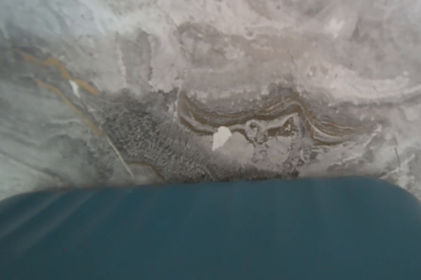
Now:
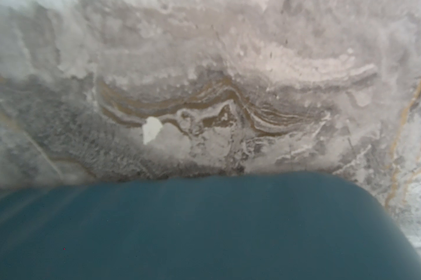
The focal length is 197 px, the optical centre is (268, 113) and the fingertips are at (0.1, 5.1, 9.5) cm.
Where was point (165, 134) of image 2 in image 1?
[232, 141]
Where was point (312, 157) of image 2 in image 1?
[360, 164]
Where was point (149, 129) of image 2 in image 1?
[219, 137]
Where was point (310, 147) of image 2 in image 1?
[360, 156]
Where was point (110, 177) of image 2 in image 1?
[177, 179]
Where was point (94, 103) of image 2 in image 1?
[174, 114]
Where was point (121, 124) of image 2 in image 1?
[195, 132]
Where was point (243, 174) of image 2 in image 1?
[297, 178]
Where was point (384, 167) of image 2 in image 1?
out of view
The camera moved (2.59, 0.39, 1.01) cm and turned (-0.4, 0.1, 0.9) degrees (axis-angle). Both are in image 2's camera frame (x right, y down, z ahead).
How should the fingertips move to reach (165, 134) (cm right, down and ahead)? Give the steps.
Same point in image 1: (232, 141)
Lens distortion: small
With the camera's turn undone = (232, 141) rotated by (0.4, -0.1, -0.9) degrees = (232, 140)
Parallax in x = 232 - 165 = 67 px
Pixels from centre = 232 - 268 = -36 px
Depth = (focal length * move right - pixels from centre * move ahead) / parallax = (197 * 2.59 - (-36) * 1.01) / 67 = (510.23 - (-36.36)) / 67 = 546.59 / 67 = 8.2 cm
Right of the camera = (x - centre x) * depth / focal length = (165 - 268) * 8.2 / 197 = -4.3 cm
Down from the camera = (y - centre y) * depth / focal length = (134 - 113) * 8.2 / 197 = 0.9 cm
From the fingertips = (right, down, depth) - fingertips = (-4.3, 0.9, 8.2) - (0.1, 5.1, 9.5) = (-4.4, -4.2, -1.3) cm
Would closing now pinch that exact spot? no
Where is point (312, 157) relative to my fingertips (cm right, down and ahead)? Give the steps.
Same point in image 1: (360, 164)
Lens distortion: small
With the camera's turn undone = (360, 164) rotated by (0.4, -0.1, -0.9) degrees = (360, 161)
Parallax in x = 360 - 312 = 48 px
Pixels from centre = 360 - 268 = 92 px
Depth = (focal length * move right - pixels from centre * move ahead) / parallax = (197 * 2.59 - 92 * 1.01) / 48 = (510.23 - 92.92) / 48 = 417.31 / 48 = 8.7 cm
Right of the camera = (x - centre x) * depth / focal length = (312 - 268) * 8.7 / 197 = 1.9 cm
Down from the camera = (y - centre y) * depth / focal length = (157 - 113) * 8.7 / 197 = 1.9 cm
From the fingertips = (right, down, depth) - fingertips = (1.9, 1.9, 8.7) - (0.1, 5.1, 9.5) = (1.8, -3.2, -0.8) cm
Would closing now pinch that exact spot? no
